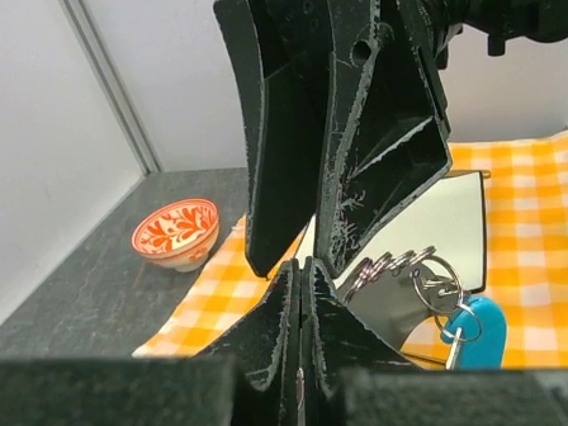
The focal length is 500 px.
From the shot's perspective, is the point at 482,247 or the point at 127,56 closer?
the point at 482,247

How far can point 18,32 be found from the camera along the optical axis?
0.73 m

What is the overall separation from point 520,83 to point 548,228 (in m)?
0.25

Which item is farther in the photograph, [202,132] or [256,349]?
[202,132]

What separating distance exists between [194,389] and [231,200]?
0.74 m

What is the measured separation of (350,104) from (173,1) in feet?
2.24

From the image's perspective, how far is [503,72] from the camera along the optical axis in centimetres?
66.7

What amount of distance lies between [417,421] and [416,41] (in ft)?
0.61

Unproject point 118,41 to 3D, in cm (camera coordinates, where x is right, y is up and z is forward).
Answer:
(-27.6, 28.7, 84.1)

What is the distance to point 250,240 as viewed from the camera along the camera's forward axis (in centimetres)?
19.5

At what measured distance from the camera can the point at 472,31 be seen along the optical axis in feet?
2.12

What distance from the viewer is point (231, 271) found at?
61.7 cm

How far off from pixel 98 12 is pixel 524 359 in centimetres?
79.3

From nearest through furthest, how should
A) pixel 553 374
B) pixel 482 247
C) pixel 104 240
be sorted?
pixel 553 374, pixel 482 247, pixel 104 240

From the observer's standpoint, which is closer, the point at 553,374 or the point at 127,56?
the point at 553,374

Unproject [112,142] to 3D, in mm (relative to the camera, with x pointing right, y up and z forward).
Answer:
(-305, 125, 898)

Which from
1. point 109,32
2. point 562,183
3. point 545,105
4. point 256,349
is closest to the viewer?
point 256,349

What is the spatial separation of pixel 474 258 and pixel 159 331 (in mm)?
350

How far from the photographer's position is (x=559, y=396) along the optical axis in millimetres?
32

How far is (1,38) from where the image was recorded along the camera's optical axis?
28.05 inches

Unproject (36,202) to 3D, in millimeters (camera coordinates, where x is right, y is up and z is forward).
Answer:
(-368, 16, 755)

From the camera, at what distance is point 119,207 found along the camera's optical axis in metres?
0.85

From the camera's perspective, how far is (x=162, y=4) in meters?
0.78
